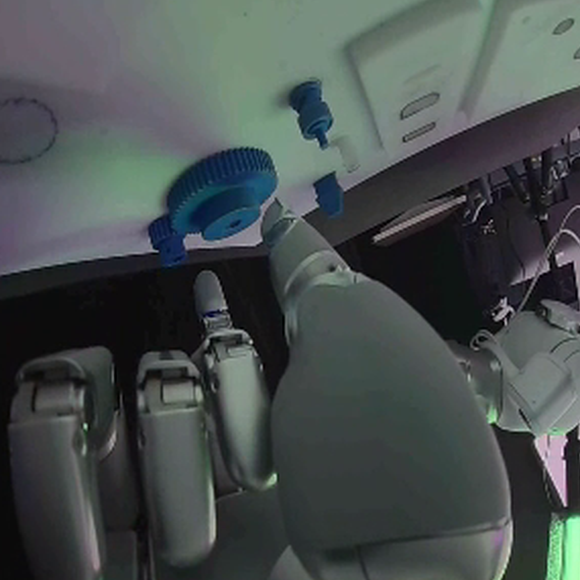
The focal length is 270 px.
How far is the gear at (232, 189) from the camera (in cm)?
13.0
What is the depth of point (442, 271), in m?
2.055
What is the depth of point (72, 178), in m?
0.077
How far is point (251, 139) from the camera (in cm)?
11.7
